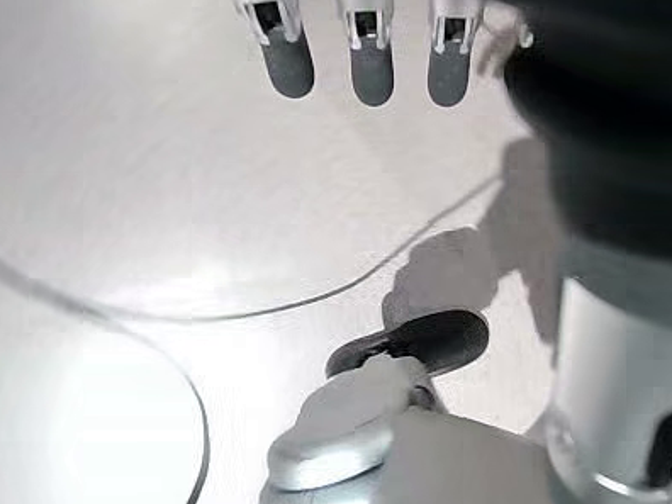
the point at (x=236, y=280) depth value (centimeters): 65.4
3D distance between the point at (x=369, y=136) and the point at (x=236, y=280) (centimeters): 24.4
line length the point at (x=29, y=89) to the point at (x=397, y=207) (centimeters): 45.7
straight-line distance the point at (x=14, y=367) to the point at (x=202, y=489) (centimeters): 25.8
